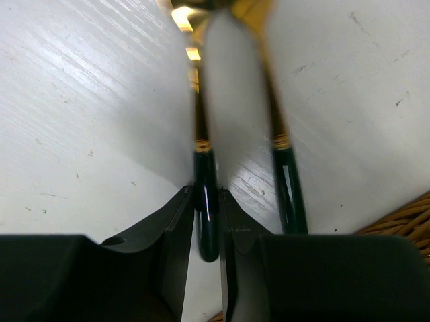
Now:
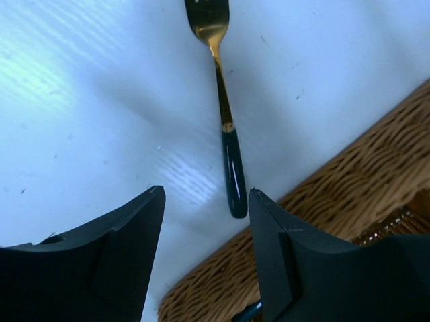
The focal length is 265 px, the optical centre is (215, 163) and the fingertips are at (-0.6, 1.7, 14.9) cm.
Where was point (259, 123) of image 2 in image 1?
[334, 138]
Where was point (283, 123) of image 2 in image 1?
[370, 139]
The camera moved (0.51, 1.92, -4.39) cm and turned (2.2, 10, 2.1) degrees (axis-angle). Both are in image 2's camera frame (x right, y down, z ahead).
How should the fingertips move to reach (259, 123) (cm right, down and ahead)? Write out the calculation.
Match in image 1: (334, 138)
Lens distortion: small
With the camera's turn undone = (334, 138) rotated by (-2.2, -10, -2.1) degrees = (281, 146)
Shift in y = 146 − 123 = 23 px
Pixels from centre = 146 − 163 = -17 px
Depth = (focal length × move down − pixels from centre × move ahead) ÷ shift = (265 × 1.92 − (-17) × (-4.39)) ÷ 23 = (508.8 − 74.63) ÷ 23 = 434.17 ÷ 23 = 18.9 cm
Right of the camera = (x − centre x) × depth ÷ focal length = (259 − 215) × 18.9 ÷ 265 = 3.1 cm
Down from the camera = (y − centre y) × depth ÷ focal length = (123 − 163) × 18.9 ÷ 265 = -2.9 cm
From the fingertips = (right, down, depth) − fingertips = (3.1, -2.9, 18.9) − (-0.6, 1.7, 14.9) = (3.7, -4.6, 4.0) cm
Would the fingertips close on that exact spot? no
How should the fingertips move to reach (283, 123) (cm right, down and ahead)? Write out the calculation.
Match in image 1: (370, 139)
Lens distortion: small
With the camera's turn undone = (370, 139) rotated by (-2.2, -10, -2.1) degrees = (312, 146)
Shift in x = 312 − 283 = 29 px
Pixels from centre = 312 − 215 = 97 px
Depth = (focal length × move right − pixels from centre × move ahead) ÷ shift = (265 × 0.51 − 97 × (-4.39)) ÷ 29 = (135.15 − (-425.83)) ÷ 29 = 560.98 ÷ 29 = 19.3 cm
Right of the camera = (x − centre x) × depth ÷ focal length = (283 − 215) × 19.3 ÷ 265 = 5.0 cm
Down from the camera = (y − centre y) × depth ÷ focal length = (123 − 163) × 19.3 ÷ 265 = -2.9 cm
From the fingertips = (right, down, depth) − fingertips = (5.0, -2.9, 19.3) − (-0.6, 1.7, 14.9) = (5.6, -4.6, 4.4) cm
Would the fingertips close on that exact spot? no
